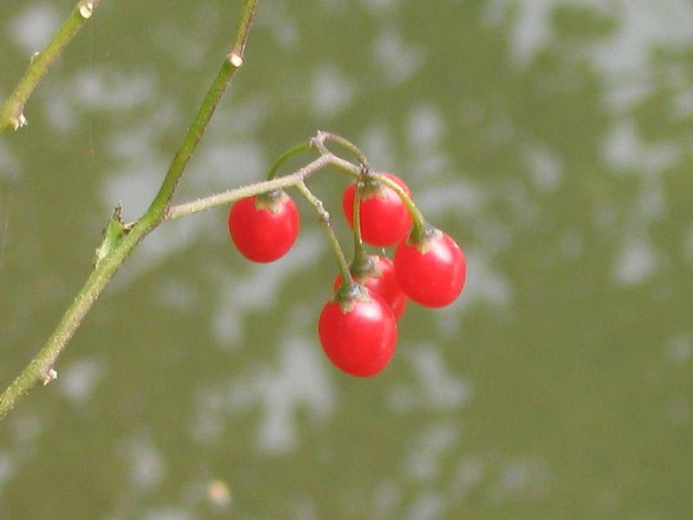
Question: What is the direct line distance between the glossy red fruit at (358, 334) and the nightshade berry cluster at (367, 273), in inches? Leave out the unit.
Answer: 0.5

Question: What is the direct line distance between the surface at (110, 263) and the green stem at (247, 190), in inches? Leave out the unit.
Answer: 0.7

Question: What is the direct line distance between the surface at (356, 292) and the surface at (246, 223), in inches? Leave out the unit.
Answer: 0.7

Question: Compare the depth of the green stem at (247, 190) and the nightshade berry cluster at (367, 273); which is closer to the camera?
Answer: green stem

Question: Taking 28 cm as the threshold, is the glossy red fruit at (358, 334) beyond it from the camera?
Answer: no

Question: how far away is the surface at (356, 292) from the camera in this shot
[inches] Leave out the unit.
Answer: 7.0

